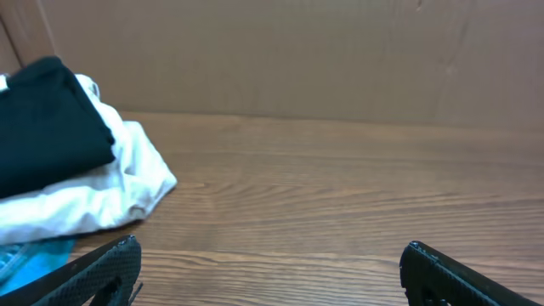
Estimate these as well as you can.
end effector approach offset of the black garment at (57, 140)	17.6 cm.
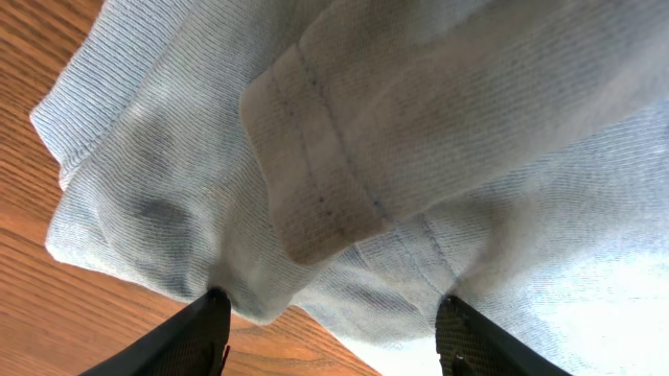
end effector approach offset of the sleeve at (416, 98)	0.7 cm.
